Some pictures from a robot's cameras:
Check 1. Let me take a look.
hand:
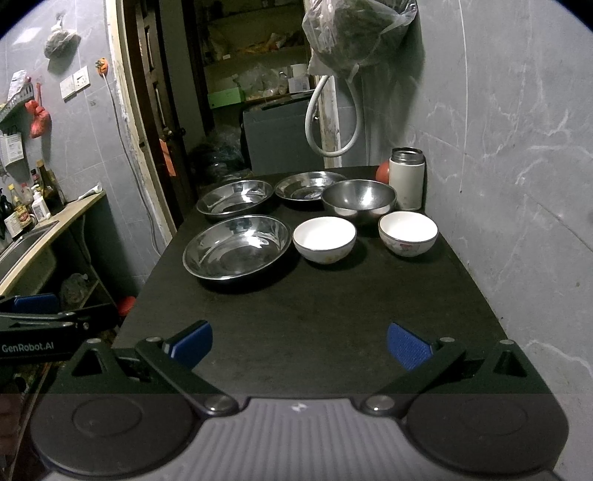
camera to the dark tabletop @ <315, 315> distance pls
31.1 centimeters
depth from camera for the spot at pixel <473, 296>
29.3 centimeters
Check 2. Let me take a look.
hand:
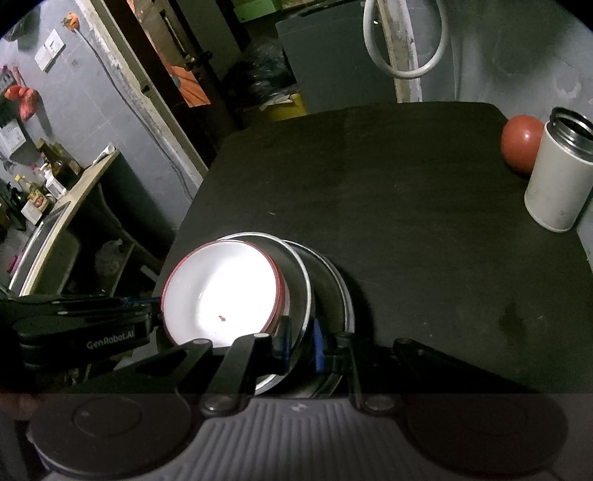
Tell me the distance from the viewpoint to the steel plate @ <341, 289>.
18.5 centimeters
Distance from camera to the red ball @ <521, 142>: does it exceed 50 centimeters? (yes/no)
no
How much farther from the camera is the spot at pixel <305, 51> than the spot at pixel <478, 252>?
59.5 centimeters
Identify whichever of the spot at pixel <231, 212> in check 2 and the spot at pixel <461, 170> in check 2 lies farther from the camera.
the spot at pixel <231, 212> in check 2
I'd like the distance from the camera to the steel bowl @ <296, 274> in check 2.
16.7 centimeters
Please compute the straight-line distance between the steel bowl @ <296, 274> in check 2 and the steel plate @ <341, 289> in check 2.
3.7 centimeters
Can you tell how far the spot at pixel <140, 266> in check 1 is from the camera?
119.7 centimeters
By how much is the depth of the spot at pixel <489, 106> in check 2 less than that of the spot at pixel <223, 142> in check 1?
147.1 centimeters
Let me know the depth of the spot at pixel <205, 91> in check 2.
119.3 centimeters
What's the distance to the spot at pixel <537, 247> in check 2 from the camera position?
19.5 centimeters
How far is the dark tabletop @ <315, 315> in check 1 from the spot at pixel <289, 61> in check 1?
206.0 centimeters
